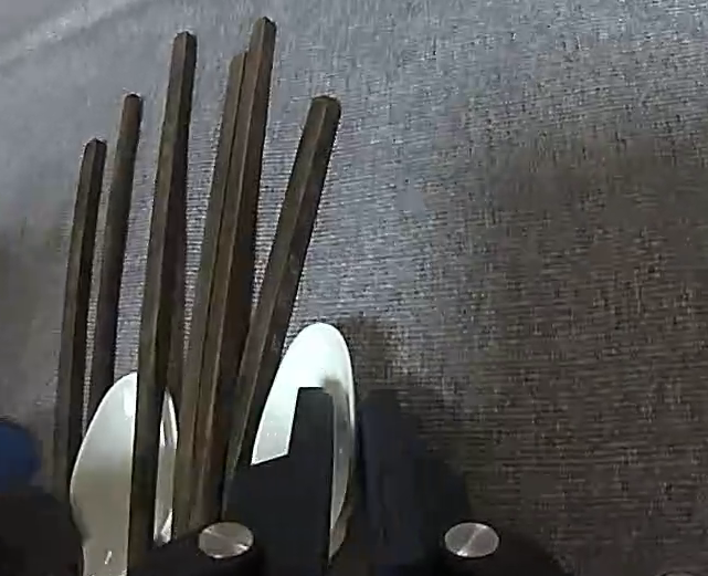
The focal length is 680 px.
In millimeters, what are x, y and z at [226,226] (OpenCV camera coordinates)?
(-32, -15, 167)

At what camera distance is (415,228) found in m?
0.143

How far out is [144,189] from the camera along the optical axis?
0.189 m

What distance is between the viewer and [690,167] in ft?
0.391

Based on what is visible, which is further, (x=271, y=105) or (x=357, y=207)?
(x=271, y=105)

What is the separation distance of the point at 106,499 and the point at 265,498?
69mm

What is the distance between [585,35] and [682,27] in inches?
0.90

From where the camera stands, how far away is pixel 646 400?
0.355 ft

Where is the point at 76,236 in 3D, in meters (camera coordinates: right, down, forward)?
(-0.084, -0.015, 0.194)

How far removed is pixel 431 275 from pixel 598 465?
0.167 feet

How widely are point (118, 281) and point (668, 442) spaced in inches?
5.61

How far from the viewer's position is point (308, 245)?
0.154 meters

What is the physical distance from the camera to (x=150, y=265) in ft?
0.572

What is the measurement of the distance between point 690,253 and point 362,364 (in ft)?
0.221

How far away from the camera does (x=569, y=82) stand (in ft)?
0.456

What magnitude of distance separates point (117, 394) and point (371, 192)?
7.7 centimetres

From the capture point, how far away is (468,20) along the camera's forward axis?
0.159 meters

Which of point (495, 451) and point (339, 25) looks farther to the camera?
point (339, 25)

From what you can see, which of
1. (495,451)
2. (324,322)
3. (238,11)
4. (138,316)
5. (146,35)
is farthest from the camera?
(146,35)

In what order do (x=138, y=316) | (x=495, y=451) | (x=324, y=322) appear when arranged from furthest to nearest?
(x=138, y=316), (x=324, y=322), (x=495, y=451)

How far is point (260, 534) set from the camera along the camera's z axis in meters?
0.088

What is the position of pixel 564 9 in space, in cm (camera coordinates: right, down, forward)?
(5.1, -6.5, 14.7)

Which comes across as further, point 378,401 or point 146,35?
point 146,35
